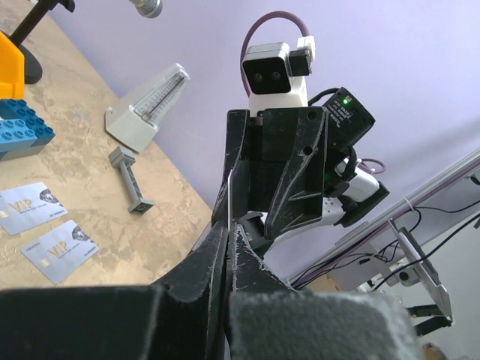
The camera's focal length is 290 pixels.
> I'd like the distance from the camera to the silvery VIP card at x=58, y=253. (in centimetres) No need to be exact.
Roughly 34cm from the viewpoint.
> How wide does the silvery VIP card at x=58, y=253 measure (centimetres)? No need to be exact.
About 5cm.
